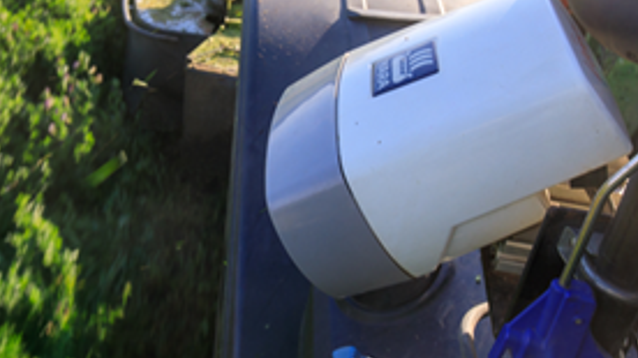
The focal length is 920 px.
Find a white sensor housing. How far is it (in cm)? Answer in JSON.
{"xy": [438, 139], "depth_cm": 81.3}
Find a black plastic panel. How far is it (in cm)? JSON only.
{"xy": [262, 266], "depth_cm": 112.7}
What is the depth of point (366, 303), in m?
0.95
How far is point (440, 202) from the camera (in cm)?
82.1
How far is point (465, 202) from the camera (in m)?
0.81
